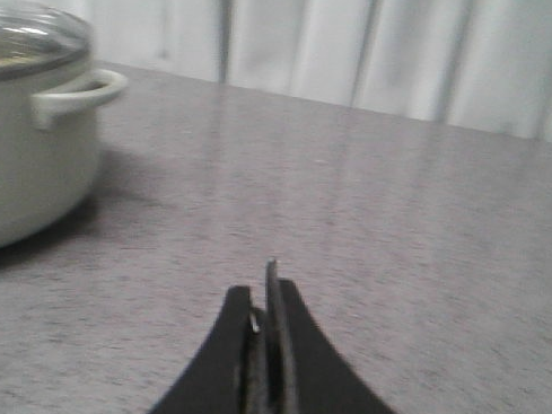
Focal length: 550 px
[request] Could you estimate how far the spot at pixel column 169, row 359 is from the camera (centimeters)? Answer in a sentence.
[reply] The camera is separated from the spot at pixel column 169, row 359 by 33.2 centimeters.
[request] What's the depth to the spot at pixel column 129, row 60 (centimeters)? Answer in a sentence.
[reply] The z-distance from the camera to the spot at pixel column 129, row 60 is 83.9 centimeters.
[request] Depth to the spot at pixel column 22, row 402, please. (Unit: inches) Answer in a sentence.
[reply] Seen from the camera, the spot at pixel column 22, row 402 lies at a depth of 11.6 inches.
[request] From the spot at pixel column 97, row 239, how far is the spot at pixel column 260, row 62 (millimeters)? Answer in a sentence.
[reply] The distance of the spot at pixel column 97, row 239 from the spot at pixel column 260, row 62 is about 447 millimeters.
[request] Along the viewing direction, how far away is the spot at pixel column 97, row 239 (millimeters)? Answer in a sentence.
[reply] Relative to the camera, the spot at pixel column 97, row 239 sits at a depth of 429 millimeters.
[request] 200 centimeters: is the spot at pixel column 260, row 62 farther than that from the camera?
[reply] no
